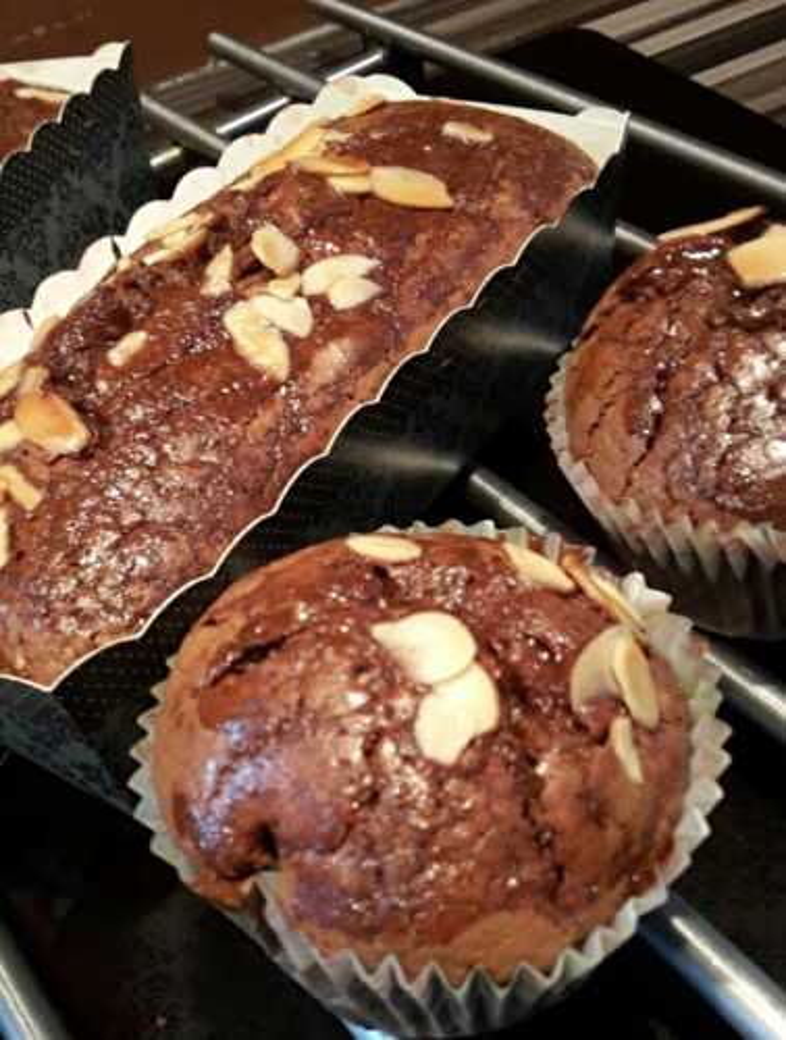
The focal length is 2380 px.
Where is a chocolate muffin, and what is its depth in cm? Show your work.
Pixel: (423, 749)
Opposite edges: (156, 729), (685, 770)
Span in the image = √((685 − 156)² + (770 − 729)²) = 531 px
Real span ≈ 7.1 cm
Depth = focal length × real span / span in the image = 2380 × 7.1 / 531 = 31.8 cm
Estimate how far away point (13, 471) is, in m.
0.383
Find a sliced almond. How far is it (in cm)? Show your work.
Pixel: (427, 645)
Opposite edges: (371, 631), (473, 654)
Span in the image = √((473 − 371)² + (654 − 631)²) = 105 px
Real span ≈ 1.4 cm
Depth = focal length × real span / span in the image = 2380 × 1.4 / 105 = 31.7 cm
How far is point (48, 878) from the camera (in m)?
0.375
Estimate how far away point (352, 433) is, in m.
0.374
